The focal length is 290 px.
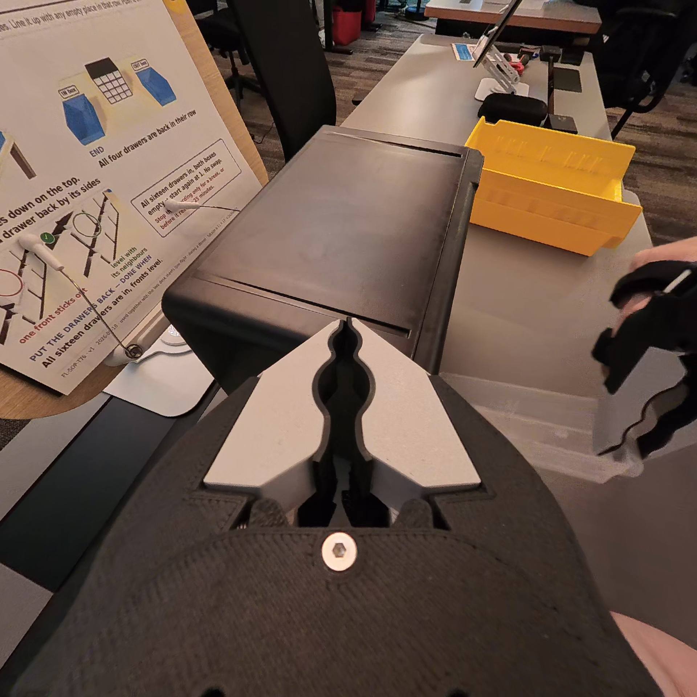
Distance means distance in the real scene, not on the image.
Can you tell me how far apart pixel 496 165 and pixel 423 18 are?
18.473 ft

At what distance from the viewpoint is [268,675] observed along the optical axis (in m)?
0.038

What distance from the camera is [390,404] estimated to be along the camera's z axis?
8.5 cm

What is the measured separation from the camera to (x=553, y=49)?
1211 mm

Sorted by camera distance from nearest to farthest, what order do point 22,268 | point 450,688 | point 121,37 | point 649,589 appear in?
point 450,688
point 22,268
point 121,37
point 649,589

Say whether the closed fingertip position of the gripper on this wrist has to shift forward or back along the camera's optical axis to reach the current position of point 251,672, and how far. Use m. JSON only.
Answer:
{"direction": "back", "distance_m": 0.114}

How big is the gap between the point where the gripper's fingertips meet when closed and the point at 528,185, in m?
0.493

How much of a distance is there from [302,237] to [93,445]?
339mm

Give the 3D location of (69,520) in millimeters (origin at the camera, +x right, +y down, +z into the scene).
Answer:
(-274, 169, 287)

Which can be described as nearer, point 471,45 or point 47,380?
point 47,380

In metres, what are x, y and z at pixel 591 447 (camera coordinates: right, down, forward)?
(0.214, 0.087, 0.257)

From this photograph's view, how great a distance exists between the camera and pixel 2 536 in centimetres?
27.9

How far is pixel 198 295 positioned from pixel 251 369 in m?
0.059

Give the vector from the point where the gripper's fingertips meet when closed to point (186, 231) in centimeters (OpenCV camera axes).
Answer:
(-15.2, -9.5, 12.2)

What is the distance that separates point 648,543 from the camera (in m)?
0.287

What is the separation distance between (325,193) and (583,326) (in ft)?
1.417

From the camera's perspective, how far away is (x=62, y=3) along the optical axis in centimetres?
18.9

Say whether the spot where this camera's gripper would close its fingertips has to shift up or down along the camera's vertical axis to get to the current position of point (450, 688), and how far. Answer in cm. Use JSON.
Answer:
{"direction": "down", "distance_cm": 5.8}

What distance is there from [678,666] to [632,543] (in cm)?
11.2

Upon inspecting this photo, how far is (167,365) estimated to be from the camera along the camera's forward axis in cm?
38.0

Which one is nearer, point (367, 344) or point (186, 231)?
point (367, 344)

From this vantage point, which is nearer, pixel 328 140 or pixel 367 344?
pixel 367 344

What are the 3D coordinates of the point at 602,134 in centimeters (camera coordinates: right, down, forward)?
(75.1, -63.3, 86.3)

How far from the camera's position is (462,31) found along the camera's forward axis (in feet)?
4.706

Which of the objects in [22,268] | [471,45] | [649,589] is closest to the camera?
[22,268]

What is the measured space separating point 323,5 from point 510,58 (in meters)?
3.563

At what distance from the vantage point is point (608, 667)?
1.62 inches
